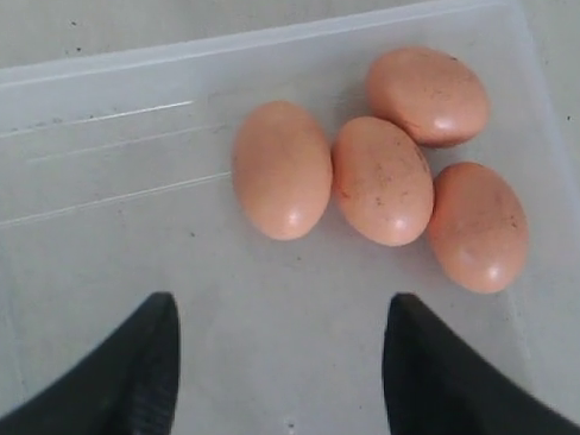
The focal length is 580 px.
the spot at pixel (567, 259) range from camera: 0.300m
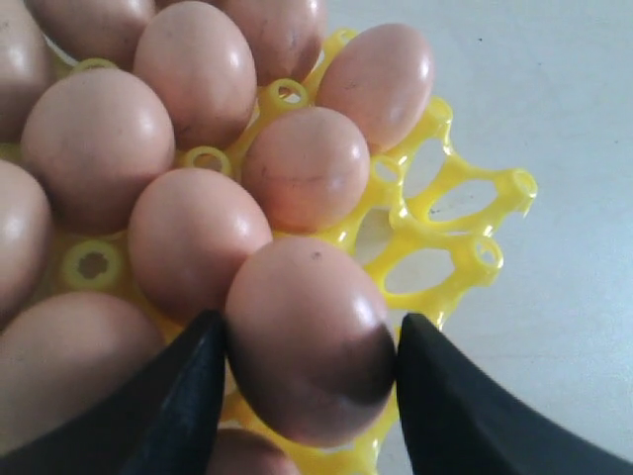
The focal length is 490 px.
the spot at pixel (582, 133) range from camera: 0.309m
